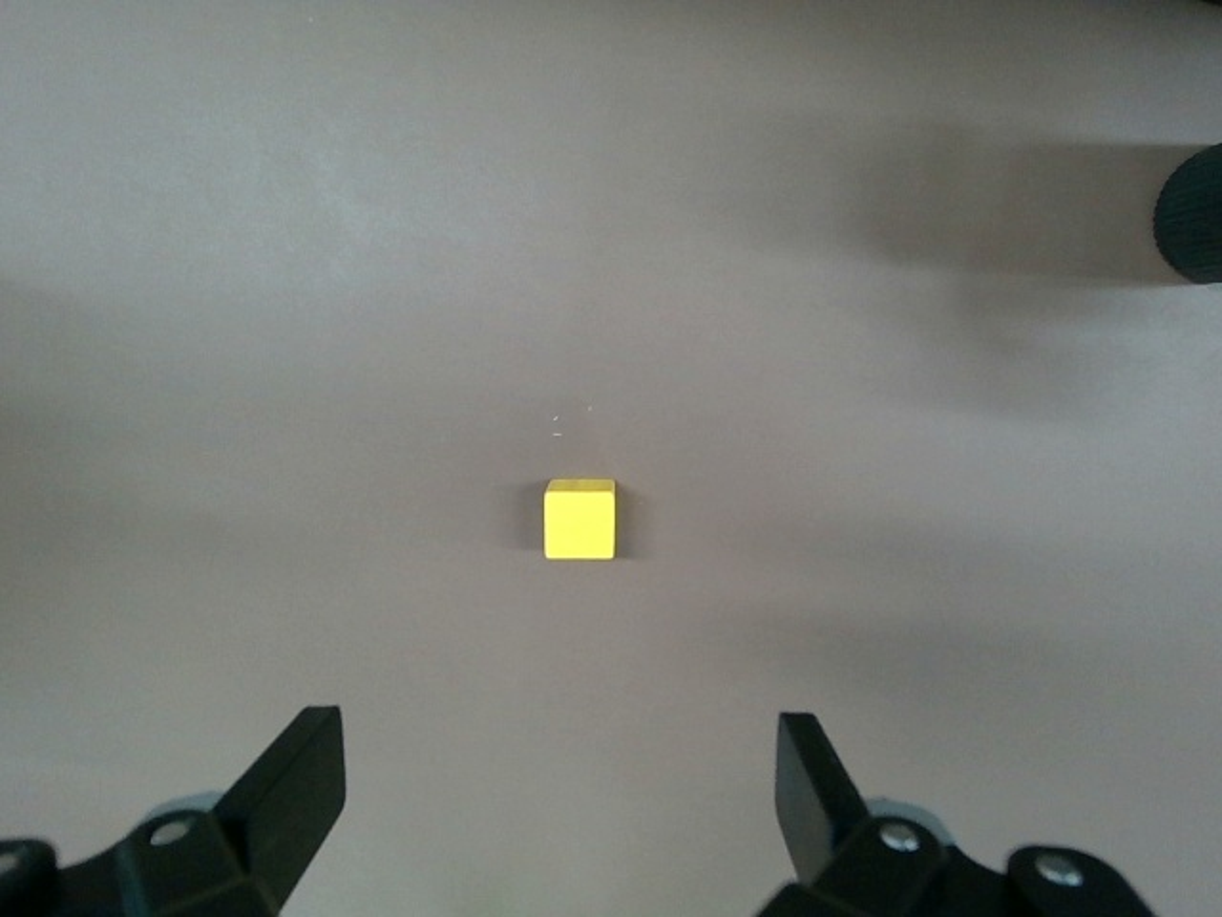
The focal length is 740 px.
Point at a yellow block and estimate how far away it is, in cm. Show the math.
Location: (579, 505)
Edge pixels: (545, 519), (613, 519)
Size in the image = 613 - 545 = 68 px
Real size ≈ 4.8 cm
Depth = focal length · real size / size in the image = 740 · 4.8 / 68 = 52.2 cm
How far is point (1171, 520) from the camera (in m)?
0.561
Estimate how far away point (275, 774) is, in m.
0.122
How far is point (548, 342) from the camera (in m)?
0.553
